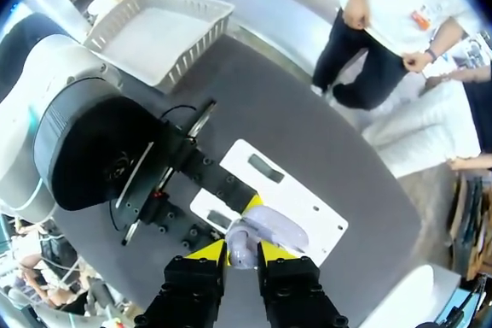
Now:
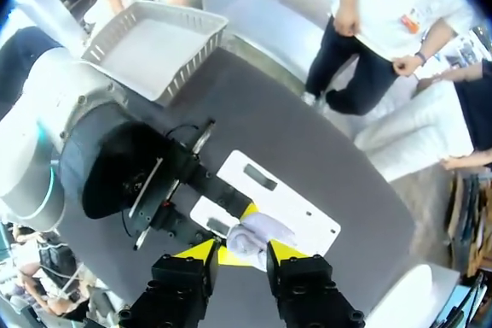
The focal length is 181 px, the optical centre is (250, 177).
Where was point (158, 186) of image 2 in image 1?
[148, 174]
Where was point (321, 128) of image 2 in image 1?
[330, 120]
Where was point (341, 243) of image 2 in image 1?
[347, 240]
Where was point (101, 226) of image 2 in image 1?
[97, 218]
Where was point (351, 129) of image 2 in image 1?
[359, 124]
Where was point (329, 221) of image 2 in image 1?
[336, 217]
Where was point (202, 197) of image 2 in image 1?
[202, 190]
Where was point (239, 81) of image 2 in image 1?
[245, 68]
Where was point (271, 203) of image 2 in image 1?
[277, 196]
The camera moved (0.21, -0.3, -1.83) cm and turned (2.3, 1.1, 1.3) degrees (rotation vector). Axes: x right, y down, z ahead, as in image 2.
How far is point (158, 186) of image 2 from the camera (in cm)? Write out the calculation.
Match in image 1: (148, 174)
Lens distortion: too large to triangulate
Estimated depth ≈ 12.4 cm
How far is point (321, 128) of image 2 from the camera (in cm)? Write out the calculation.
Match in image 1: (330, 120)
Lens distortion: too large to triangulate
Estimated depth ≈ 36.4 cm
